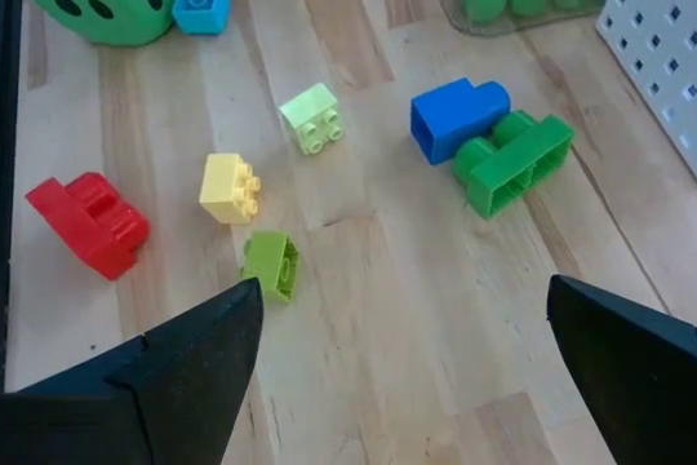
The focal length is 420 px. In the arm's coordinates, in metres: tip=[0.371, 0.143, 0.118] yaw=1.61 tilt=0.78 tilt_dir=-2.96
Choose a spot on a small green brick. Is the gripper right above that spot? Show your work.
Small green brick: at (270, 251)
Spot straight below the gripper: (429, 358)
Error right in the image ≈ -0.080 m
Error up in the image ≈ 0.051 m
Image right, in the arm's axes = (cos(yaw), sin(yaw)) = (cos(1.61), sin(1.61)) = (-0.039, 0.999)
Image up, in the arm's axes = (-sin(yaw), cos(yaw)) = (-0.999, -0.039)
Move = error right * image right + error up * image up = -0.080 * (-0.039, 0.999) + 0.051 * (-0.999, -0.039) = (-0.048, -0.082) m
Target = tip + move = (0.371, 0.143) + (-0.048, -0.082) = (0.323, 0.061) m
Length of the move = sqrt((-0.048)^2 + (-0.082)^2) = 0.095 m
Lined up (within 0.02 m)? 0.095 >= 0.02, so no
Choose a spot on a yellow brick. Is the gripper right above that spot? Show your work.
Yellow brick: at (230, 186)
Spot straight below the gripper: (429, 358)
Error right in the image ≈ -0.108 m
Error up in the image ≈ 0.091 m
Image right, in the arm's axes = (cos(yaw), sin(yaw)) = (cos(1.61), sin(1.61)) = (-0.039, 0.999)
Image up, in the arm's axes = (-sin(yaw), cos(yaw)) = (-0.999, -0.039)
Move = error right * image right + error up * image up = -0.108 * (-0.039, 0.999) + 0.091 * (-0.999, -0.039) = (-0.087, -0.111) m
Target = tip + move = (0.371, 0.143) + (-0.087, -0.111) = (0.284, 0.032) m
Length of the move = sqrt((-0.087)^2 + (-0.111)^2) = 0.141 m
Lined up (within 0.02 m)? 0.141 >= 0.02, so no
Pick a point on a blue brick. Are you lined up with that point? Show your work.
Blue brick: at (457, 110)
Spot straight below the gripper: (429, 358)
Error right in the image ≈ 0.023 m
Error up in the image ≈ 0.138 m
Image right, in the arm's axes = (cos(yaw), sin(yaw)) = (cos(1.61), sin(1.61)) = (-0.039, 0.999)
Image up, in the arm's axes = (-sin(yaw), cos(yaw)) = (-0.999, -0.039)
Move = error right * image right + error up * image up = 0.023 * (-0.039, 0.999) + 0.138 * (-0.999, -0.039) = (-0.139, 0.018) m
Target = tip + move = (0.371, 0.143) + (-0.139, 0.018) = (0.232, 0.161) m
Length of the move = sqrt((-0.139)^2 + 0.018^2) = 0.140 m
Lined up (within 0.02 m)? 0.140 >= 0.02, so no
